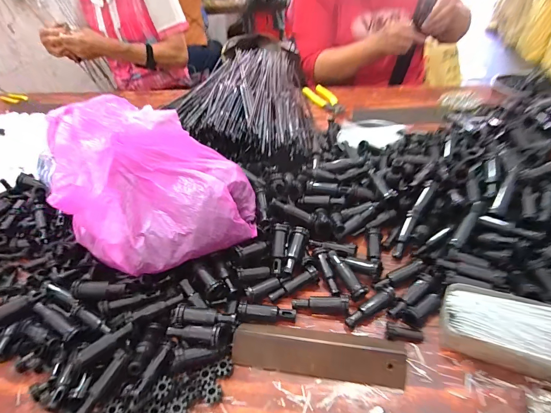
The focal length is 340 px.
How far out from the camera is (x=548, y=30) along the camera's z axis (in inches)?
82.30

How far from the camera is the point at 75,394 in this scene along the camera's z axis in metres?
0.33

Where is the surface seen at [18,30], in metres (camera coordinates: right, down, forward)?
(-1.090, -0.748, 1.429)

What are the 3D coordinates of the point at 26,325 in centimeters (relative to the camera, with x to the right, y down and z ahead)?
(-29.0, 13.9, 39.3)

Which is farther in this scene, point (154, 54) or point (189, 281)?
point (154, 54)

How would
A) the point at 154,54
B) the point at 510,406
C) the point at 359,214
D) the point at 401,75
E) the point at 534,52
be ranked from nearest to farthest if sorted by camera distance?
the point at 510,406 < the point at 359,214 < the point at 401,75 < the point at 154,54 < the point at 534,52

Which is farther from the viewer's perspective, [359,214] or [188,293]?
[359,214]

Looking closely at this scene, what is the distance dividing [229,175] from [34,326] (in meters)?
0.29

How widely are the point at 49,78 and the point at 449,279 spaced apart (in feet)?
6.39

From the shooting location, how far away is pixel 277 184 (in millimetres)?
488

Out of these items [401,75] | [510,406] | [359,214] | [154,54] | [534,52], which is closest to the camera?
[510,406]

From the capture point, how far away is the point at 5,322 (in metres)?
0.39

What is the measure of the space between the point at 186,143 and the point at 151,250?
0.17 metres

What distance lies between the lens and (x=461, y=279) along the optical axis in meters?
0.37

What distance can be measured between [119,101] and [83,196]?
0.722ft

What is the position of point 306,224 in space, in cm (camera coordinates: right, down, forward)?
(4.4, 2.5, 47.2)

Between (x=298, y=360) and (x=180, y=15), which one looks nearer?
(x=298, y=360)

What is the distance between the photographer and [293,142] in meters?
0.59

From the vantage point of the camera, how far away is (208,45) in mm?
1686

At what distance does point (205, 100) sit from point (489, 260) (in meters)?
0.54

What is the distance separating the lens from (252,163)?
0.57m

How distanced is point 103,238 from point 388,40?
0.78 meters

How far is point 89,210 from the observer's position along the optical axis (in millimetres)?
366
